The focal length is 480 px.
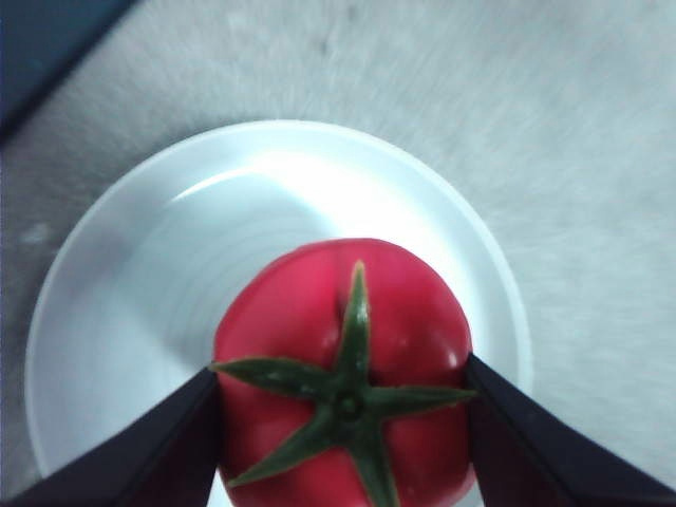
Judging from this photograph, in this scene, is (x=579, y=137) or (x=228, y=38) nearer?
(x=228, y=38)

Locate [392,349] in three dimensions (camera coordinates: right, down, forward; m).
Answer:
(0.009, 0.019, 0.097)

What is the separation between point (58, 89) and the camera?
20.7 centimetres

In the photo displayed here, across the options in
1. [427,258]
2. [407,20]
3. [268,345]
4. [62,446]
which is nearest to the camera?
[268,345]

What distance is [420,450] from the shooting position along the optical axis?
0.310ft

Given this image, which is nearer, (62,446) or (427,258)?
(62,446)

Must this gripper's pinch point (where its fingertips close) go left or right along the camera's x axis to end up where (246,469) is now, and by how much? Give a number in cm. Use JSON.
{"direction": "left", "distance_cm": 2.1}

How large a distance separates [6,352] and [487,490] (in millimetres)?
186

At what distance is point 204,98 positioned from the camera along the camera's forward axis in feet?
0.706

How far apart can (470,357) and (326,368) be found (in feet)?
0.119

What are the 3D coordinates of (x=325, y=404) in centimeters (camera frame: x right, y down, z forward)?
(-0.4, 2.9, 9.1)

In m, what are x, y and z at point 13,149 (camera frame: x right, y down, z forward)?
(-0.138, -0.043, 0.200)

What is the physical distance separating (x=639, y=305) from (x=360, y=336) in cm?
19.5

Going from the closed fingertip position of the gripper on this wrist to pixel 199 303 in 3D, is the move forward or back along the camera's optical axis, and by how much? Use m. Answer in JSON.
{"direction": "forward", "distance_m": 0.074}

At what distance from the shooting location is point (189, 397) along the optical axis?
9.8 cm

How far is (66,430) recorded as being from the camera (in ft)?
0.573

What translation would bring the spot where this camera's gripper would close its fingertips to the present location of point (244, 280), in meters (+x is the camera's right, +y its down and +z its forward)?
(-0.044, -0.019, 0.078)

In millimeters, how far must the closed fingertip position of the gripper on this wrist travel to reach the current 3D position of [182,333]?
98

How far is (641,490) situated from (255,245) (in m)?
0.163

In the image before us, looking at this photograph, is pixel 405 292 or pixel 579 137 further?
pixel 579 137

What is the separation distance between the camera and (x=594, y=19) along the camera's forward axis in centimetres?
25.8

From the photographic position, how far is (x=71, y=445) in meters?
0.174

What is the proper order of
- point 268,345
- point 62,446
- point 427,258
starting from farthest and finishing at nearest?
1. point 427,258
2. point 62,446
3. point 268,345

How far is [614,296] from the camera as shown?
23.1 cm

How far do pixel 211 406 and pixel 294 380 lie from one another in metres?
0.019

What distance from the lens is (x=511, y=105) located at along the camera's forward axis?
0.786 feet

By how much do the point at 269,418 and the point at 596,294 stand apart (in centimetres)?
19.0
